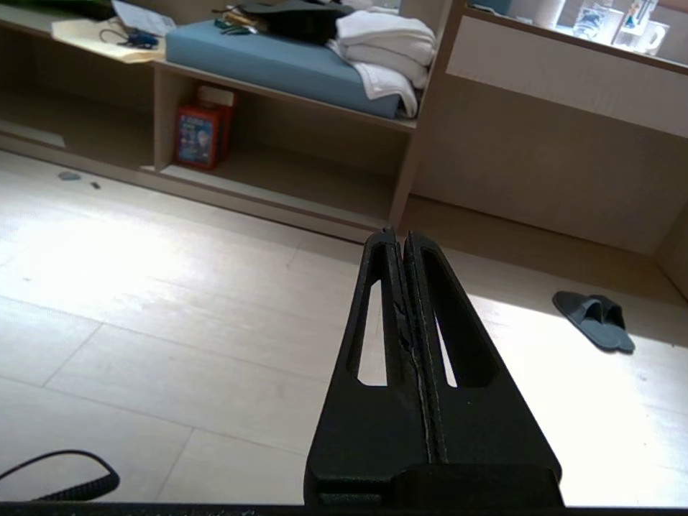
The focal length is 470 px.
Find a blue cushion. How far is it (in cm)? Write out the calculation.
Pixel: (294, 67)
Edge pixels: (168, 34), (362, 84)
Span in pixels = sqrt((362 - 168)^2 + (84 - 34)^2) = 200 px
Physical span ≈ 57.9 cm
Distance from the camera = focal length * physical span / span in pixels = 470 * 57.9 / 200 = 136.1 cm
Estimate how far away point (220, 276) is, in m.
1.266
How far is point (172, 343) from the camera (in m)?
1.028
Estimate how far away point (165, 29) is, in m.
1.637
